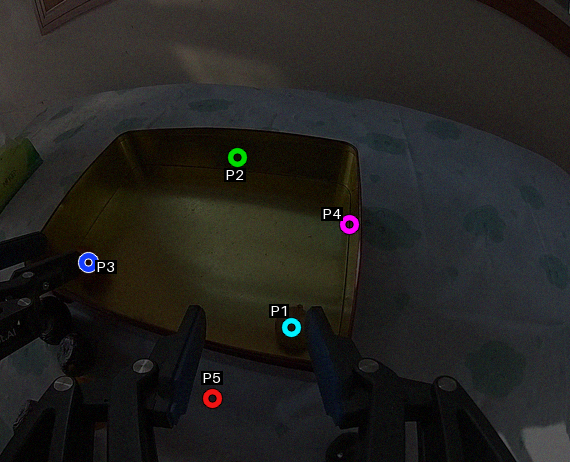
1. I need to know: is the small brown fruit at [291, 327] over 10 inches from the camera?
No
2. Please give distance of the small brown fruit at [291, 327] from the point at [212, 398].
2.6 inches
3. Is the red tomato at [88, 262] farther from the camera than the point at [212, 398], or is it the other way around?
The red tomato at [88, 262]
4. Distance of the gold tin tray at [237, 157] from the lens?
10.0 inches
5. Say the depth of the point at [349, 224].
8.9 inches
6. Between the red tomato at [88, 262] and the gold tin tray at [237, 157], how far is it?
6.4 inches
